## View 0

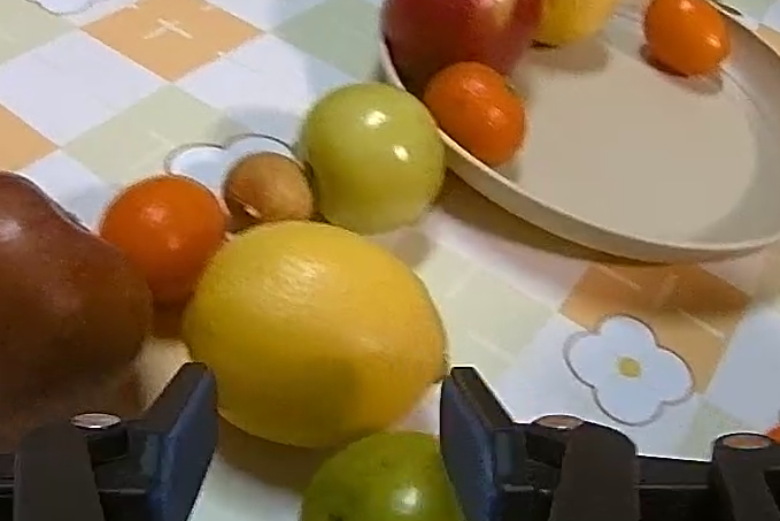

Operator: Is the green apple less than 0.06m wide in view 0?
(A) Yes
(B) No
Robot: A
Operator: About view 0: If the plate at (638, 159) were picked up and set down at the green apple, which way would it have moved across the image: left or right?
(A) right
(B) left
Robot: B
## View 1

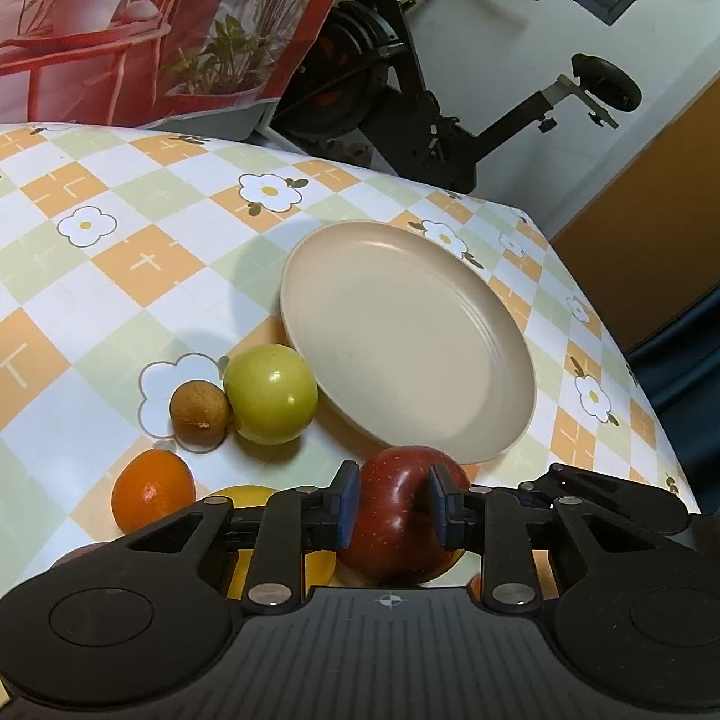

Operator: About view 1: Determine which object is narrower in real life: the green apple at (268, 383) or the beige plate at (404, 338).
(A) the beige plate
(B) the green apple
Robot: B
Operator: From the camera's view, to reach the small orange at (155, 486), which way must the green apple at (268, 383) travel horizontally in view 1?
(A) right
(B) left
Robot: B
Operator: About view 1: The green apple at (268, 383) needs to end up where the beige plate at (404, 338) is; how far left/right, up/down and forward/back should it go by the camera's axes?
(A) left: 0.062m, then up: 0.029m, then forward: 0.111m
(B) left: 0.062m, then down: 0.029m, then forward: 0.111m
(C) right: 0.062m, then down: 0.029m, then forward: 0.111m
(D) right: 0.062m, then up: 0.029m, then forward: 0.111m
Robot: D
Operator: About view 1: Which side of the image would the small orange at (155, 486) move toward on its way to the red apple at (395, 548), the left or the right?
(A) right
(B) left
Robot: A
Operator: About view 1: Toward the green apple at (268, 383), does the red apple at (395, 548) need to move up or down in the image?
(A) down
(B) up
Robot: B
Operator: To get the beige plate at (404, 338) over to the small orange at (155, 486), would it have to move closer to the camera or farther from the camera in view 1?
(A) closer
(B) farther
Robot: A
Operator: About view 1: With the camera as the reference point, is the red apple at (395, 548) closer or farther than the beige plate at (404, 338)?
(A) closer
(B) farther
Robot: A
